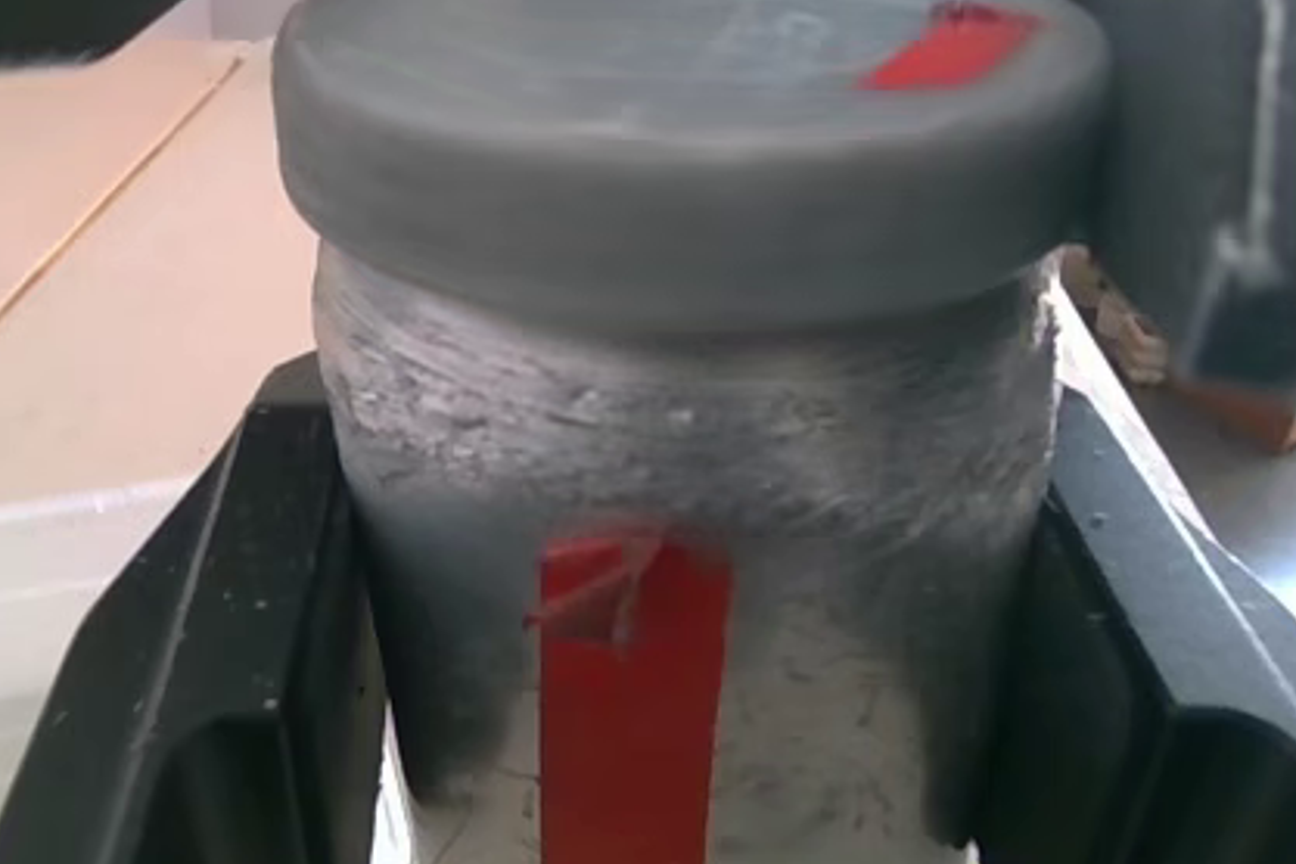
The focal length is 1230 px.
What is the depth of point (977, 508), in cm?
6.4
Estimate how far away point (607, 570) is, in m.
0.060
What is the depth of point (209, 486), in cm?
7.4
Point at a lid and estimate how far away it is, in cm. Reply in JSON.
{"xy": [685, 104], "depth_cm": 5.6}
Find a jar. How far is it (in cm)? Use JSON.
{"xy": [694, 573], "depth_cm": 6.1}
